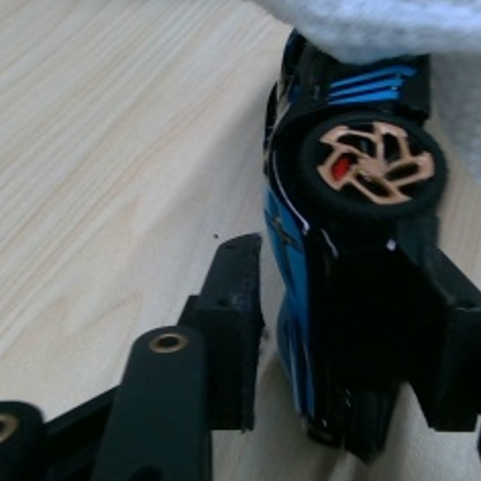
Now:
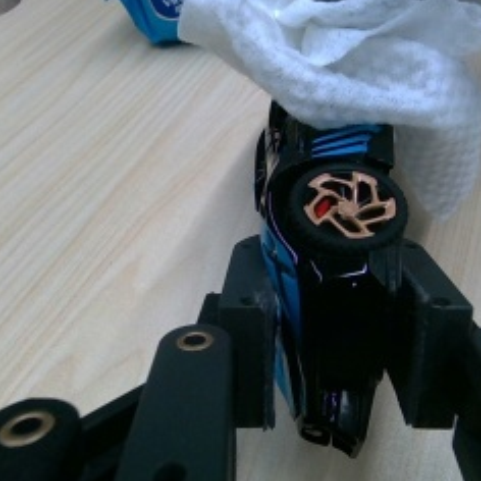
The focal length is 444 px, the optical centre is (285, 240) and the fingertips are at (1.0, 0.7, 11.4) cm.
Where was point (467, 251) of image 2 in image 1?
out of view
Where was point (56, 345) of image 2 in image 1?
[47, 287]
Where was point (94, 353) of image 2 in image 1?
[89, 296]
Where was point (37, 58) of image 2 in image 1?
out of view
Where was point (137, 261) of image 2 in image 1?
[135, 202]
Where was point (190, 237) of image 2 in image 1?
[192, 178]
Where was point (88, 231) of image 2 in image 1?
[83, 170]
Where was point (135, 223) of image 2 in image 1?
[133, 162]
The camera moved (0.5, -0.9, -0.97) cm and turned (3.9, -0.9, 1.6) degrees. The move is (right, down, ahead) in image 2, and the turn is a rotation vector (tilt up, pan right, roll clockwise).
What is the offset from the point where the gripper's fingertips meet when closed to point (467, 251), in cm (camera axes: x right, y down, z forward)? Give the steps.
Same point in image 1: out of view, so can't triangulate
Depth by eye ≈ 14.9 cm
Right of the camera = (x − centre x) × depth / focal length = (467 − 285) × 14.9 / 444 = 6.1 cm
Down from the camera = (y − centre y) × depth / focal length = (251 − 240) × 14.9 / 444 = 0.4 cm
From the fingertips = (right, down, depth) − fingertips = (6.1, 0.4, 14.9) − (1.0, 0.7, 11.4) = (5.1, -0.3, 3.5) cm
Would closing now pinch that exact spot? no
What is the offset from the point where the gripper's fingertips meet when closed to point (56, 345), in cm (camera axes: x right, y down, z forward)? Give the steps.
Same point in image 1: (47, 287)
Lens distortion: small
With the camera's turn undone = (47, 287) rotated by (-3.9, 0.9, -1.6) degrees = (55, 324)
Parallax in y = 324 − 345 = -21 px
Pixels from centre = 324 − 240 = 84 px
Depth = (focal length × move down − pixels from centre × move ahead) / parallax = (444 × (-0.9) − 84 × (-0.97)) / (-21) = (-399.6 − (-81.48)) / (-21) = -318.12 / (-21) = 15.1 cm
Right of the camera = (x − centre x) × depth / focal length = (56 − 285) × 15.1 / 444 = -7.8 cm
Down from the camera = (y − centre y) × depth / focal length = (345 − 240) × 15.1 / 444 = 3.6 cm
From the fingertips = (right, down, depth) − fingertips = (-7.8, 3.6, 15.1) − (1.0, 0.7, 11.4) = (-8.8, 2.9, 3.7) cm
Would closing now pinch that exact spot? no
